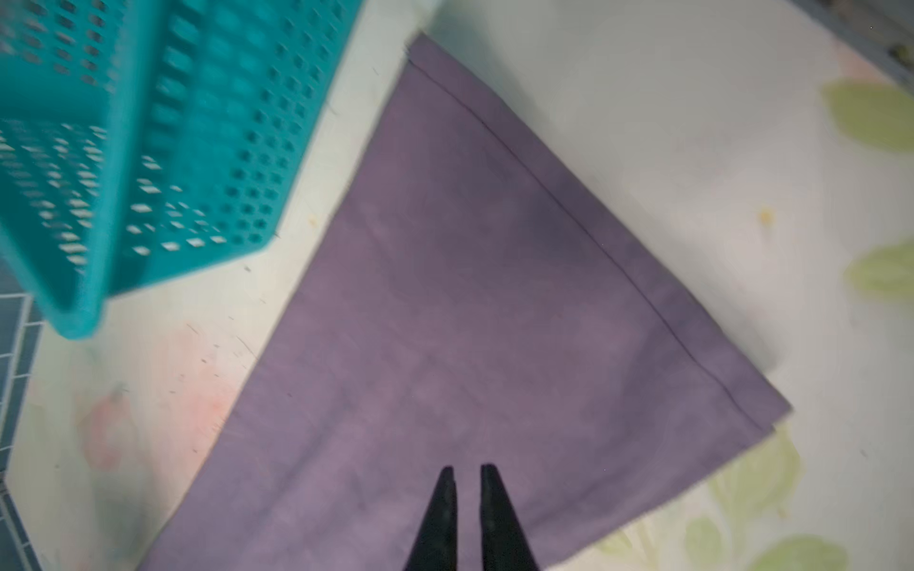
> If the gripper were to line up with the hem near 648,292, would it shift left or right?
Right
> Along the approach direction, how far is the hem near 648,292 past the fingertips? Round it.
0.07 m
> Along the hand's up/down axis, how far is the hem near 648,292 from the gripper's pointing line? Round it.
Up by 0.02 m
